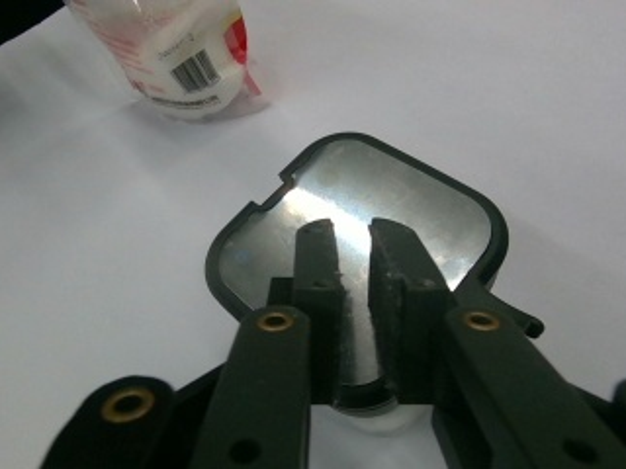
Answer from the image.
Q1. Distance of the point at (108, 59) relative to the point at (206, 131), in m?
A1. 0.156 m

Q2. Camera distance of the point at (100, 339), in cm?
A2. 22.7 cm

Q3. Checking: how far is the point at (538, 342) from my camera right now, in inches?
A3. 6.9 in

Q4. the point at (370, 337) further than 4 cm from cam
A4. yes

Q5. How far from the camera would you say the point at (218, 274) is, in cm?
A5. 13.3 cm

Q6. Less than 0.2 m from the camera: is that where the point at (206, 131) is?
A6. no

